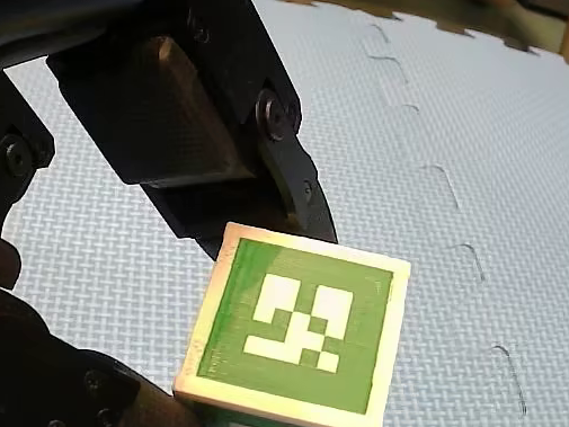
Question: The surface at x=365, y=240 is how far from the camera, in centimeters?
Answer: ~31.0 cm

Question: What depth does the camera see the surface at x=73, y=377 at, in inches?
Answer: ~3.7 in

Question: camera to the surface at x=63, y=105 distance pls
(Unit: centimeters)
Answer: ~35.2 cm

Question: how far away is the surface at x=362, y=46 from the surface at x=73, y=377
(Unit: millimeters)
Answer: ~413 mm

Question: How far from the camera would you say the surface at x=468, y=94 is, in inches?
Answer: ~17.9 in

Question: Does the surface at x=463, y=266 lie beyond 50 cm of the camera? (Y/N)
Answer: N

